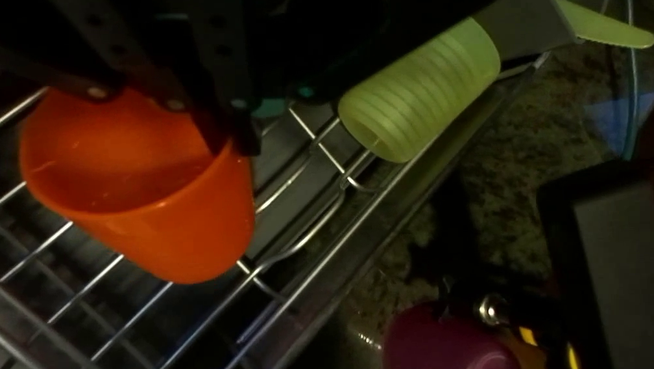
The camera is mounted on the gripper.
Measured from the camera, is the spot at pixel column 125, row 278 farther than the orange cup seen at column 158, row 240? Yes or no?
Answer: yes
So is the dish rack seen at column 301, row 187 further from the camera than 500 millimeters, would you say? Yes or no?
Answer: no
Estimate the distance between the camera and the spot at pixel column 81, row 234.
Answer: 271 millimeters
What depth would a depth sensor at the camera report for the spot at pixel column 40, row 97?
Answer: 254 millimeters
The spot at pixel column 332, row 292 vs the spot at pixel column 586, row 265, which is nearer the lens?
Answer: the spot at pixel column 586, row 265
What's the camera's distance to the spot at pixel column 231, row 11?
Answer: 84 millimeters
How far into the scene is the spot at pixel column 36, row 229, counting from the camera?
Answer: 261 millimeters
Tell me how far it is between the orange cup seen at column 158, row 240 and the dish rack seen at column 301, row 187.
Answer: 165 millimeters
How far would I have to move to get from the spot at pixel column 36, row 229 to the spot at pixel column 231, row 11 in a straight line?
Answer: 234 millimeters
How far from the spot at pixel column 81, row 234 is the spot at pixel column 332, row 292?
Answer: 147 millimeters
